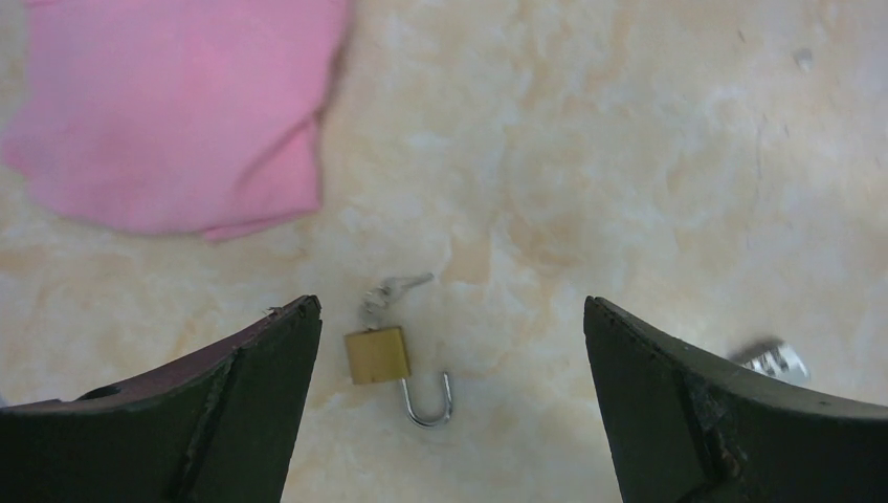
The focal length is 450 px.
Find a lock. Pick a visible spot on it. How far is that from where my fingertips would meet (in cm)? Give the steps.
Where the fingertips would meet: pixel (451, 310), depth ~ 14.9 cm
Lock: pixel (374, 346), depth ~ 27.4 cm
Forward = object depth - fingertip depth = 27.4 - 14.9 = 12.5 cm
Right of the fingertips ~ -4.7 cm
Down from the fingertips ~ 3.8 cm
Distance = sqrt(forward**2 + right**2 + down**2) = sqrt(12.5**2 + (-4.7)**2 + 3.8**2) = 13.9 cm
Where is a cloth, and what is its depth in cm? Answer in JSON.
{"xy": [158, 141], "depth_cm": 28.3}
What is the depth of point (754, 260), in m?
0.233
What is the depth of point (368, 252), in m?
0.287
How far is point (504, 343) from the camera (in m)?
0.267
